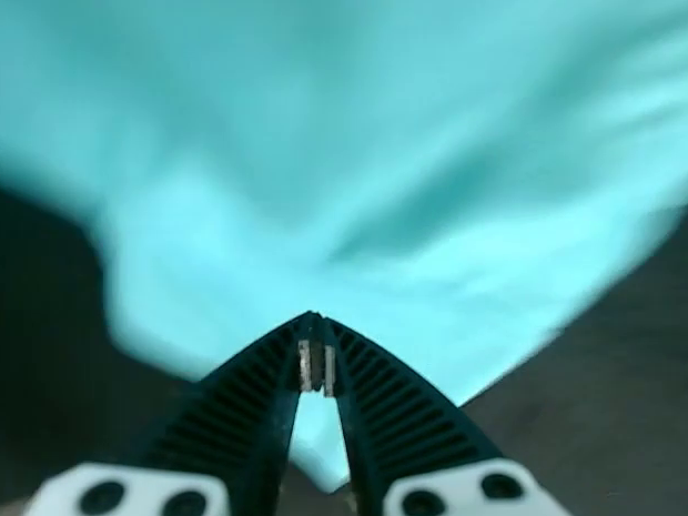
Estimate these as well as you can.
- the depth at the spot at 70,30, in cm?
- ~13.5 cm
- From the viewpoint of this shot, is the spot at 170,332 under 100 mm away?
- No
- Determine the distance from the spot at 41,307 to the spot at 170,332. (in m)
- ~0.047 m
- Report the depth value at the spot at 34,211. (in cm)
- ~16.3 cm
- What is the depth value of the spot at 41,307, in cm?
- ~18.1 cm
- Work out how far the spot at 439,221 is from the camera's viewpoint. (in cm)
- ~16.1 cm
